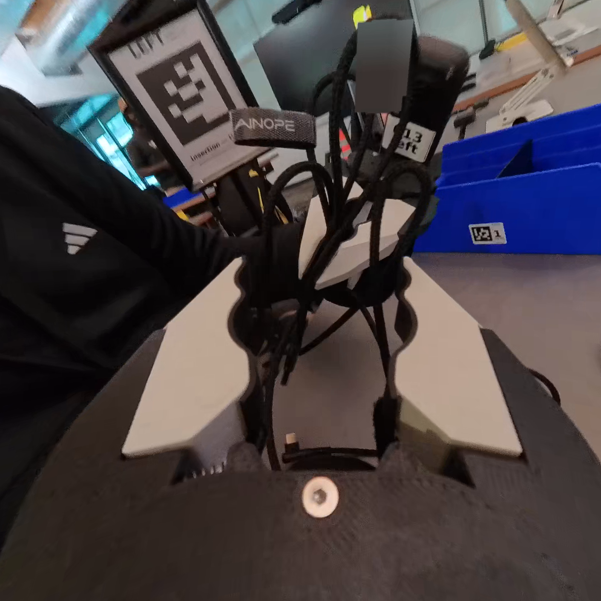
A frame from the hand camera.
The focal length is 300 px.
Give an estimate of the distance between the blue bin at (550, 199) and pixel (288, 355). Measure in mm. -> roughly 308 millimetres
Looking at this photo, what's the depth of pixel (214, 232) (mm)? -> roughly 485 millimetres
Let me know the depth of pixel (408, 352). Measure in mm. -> roughly 81 millimetres
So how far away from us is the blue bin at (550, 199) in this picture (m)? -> roughly 0.283 metres
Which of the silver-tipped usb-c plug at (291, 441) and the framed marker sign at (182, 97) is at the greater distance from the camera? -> the framed marker sign
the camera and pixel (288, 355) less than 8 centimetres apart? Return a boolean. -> false
